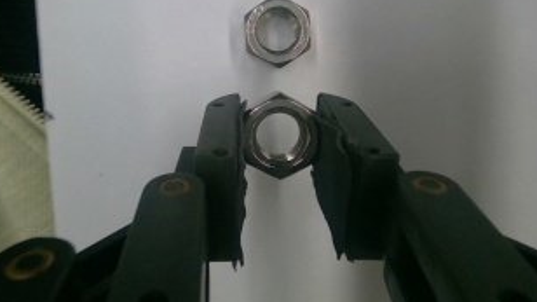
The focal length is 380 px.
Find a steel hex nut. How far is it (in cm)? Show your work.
Position in the image: (278, 6)
Edge pixels: (246, 32), (309, 32)
Apparent span = 309 - 246 = 63 px
True span ≈ 2.1 cm
Depth = focal length * true span / apparent span = 380 * 2.1 / 63 = 12.7 cm
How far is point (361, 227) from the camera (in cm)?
7.7
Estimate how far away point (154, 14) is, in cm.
13.4
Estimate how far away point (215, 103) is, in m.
0.121
